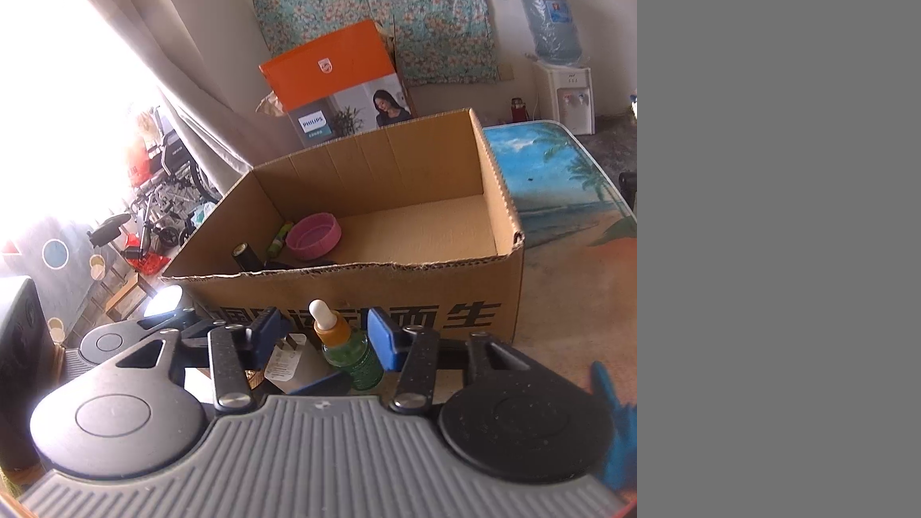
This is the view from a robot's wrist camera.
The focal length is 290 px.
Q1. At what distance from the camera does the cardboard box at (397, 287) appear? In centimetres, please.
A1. Approximately 17.2cm

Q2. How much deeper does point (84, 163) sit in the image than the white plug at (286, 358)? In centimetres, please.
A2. Approximately 151.1cm

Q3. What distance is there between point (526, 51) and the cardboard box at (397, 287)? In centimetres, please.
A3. Approximately 169.4cm

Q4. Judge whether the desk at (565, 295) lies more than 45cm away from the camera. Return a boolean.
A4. False

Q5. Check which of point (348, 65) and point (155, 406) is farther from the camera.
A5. Point (348, 65)

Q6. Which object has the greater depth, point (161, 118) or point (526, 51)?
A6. Point (161, 118)

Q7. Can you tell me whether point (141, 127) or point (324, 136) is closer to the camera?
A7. Point (324, 136)

